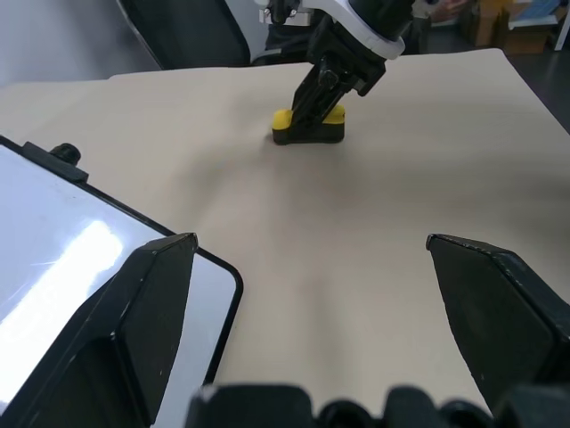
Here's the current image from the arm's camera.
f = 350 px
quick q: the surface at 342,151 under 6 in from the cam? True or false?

False.

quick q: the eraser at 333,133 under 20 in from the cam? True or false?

True.

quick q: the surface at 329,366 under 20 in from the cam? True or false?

True.

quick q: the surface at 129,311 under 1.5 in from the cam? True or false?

False.

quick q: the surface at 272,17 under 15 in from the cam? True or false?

True.

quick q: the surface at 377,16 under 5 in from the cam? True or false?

False.

